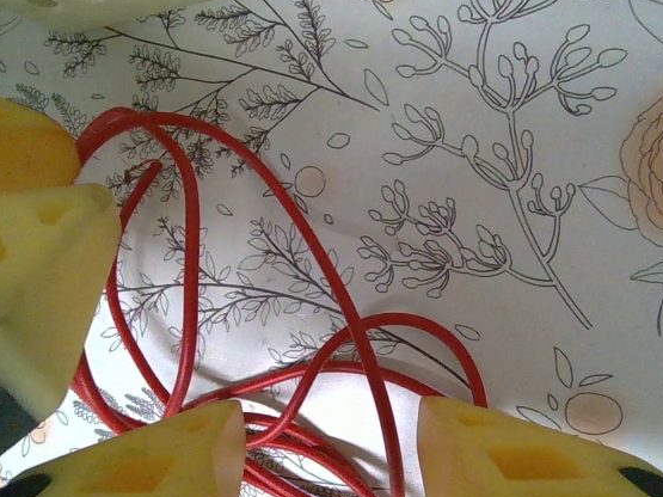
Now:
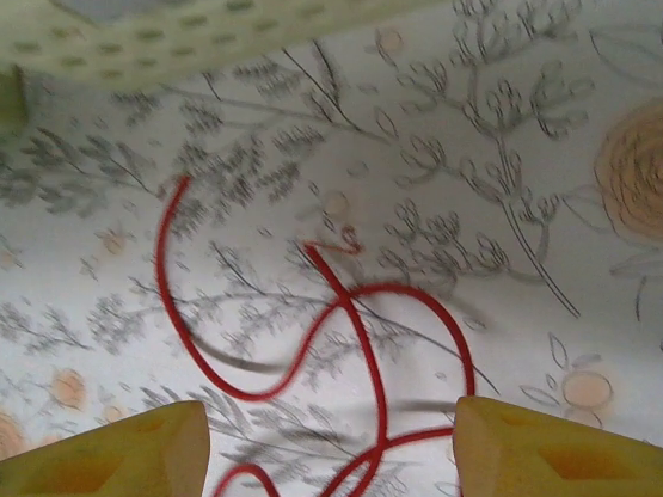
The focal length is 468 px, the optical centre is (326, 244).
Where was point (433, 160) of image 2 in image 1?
[429, 135]
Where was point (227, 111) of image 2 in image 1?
[186, 63]
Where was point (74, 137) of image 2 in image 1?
[0, 85]
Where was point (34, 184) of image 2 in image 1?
out of view
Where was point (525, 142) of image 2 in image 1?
[540, 119]
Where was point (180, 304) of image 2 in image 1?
[122, 291]
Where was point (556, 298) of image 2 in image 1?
[564, 305]
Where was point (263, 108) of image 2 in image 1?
[230, 61]
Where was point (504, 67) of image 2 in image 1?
[522, 27]
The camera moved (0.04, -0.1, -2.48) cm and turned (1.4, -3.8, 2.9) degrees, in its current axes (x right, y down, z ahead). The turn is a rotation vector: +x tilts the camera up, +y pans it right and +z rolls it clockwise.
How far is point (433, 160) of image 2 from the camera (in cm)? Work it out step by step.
In image 1: (429, 135)
Lens distortion: small
Without the rotation = (429, 135) rotated by (-1.4, 3.8, -2.9) degrees = (456, 139)
Shift in x = 456 − 433 = 23 px
Pixels from centre = 456 − 326 = 130 px
Depth = (focal length × move right − pixels from centre × move ahead) ÷ shift = (468 × 0.04 − 130 × (-2.48)) ÷ 23 = (18.72 − (-322.4)) ÷ 23 = 341.12 ÷ 23 = 14.8 cm
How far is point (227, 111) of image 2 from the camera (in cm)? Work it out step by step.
In image 1: (186, 63)
Lens distortion: small
Without the rotation = (186, 63) rotated by (-1.4, 3.8, -2.9) degrees = (212, 85)
Shift in y = 85 − 111 = -26 px
Pixels from centre = 85 − 244 = -159 px
Depth = (focal length × move down − pixels from centre × move ahead) ÷ shift = (468 × (-0.1) − (-159) × (-2.48)) ÷ (-26) = (-46.8 − 394.32) ÷ (-26) = -441.12 ÷ (-26) = 17.0 cm
